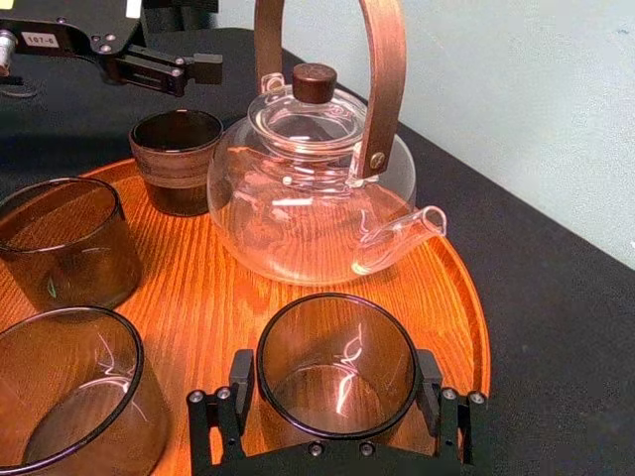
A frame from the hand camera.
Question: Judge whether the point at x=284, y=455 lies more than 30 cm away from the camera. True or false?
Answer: false

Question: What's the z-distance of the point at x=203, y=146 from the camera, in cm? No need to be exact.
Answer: Approximately 28 cm.

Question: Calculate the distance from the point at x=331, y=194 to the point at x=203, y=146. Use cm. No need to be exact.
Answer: About 12 cm.

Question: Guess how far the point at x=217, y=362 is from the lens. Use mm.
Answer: 221 mm from the camera.

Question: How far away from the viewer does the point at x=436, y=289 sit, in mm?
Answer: About 270 mm from the camera.

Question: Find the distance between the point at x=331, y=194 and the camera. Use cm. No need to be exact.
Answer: Somewhere near 22 cm.

